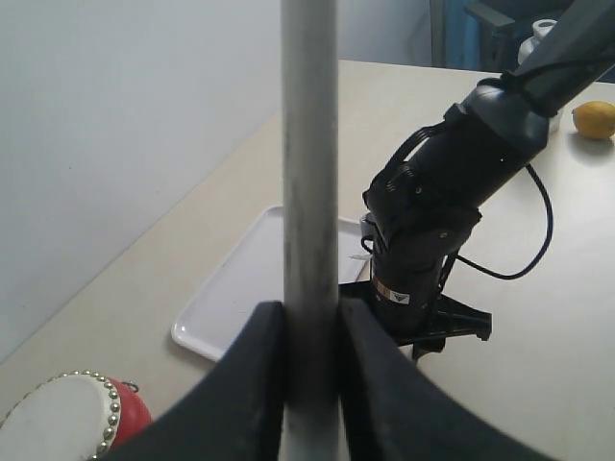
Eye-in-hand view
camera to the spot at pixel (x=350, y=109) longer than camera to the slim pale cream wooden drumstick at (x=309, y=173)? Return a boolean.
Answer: True
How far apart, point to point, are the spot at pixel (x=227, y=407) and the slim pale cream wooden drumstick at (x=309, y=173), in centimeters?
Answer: 5.1 cm
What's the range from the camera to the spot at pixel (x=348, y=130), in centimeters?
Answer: 87.2 cm
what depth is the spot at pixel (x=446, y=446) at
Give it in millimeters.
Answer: 61 mm
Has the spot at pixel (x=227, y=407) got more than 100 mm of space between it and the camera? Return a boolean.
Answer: False
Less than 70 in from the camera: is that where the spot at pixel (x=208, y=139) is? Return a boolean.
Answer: True
